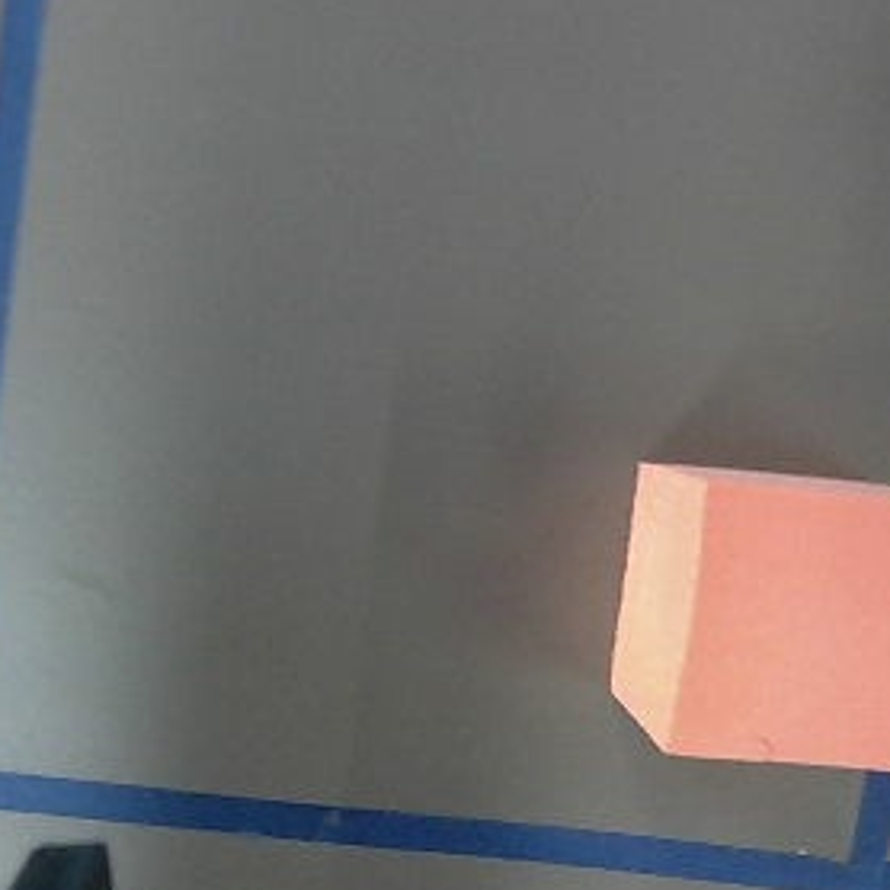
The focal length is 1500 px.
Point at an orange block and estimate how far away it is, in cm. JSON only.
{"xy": [792, 600], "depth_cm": 32.4}
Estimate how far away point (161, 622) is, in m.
0.375
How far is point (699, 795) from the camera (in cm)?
39.2
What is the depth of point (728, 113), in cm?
37.0
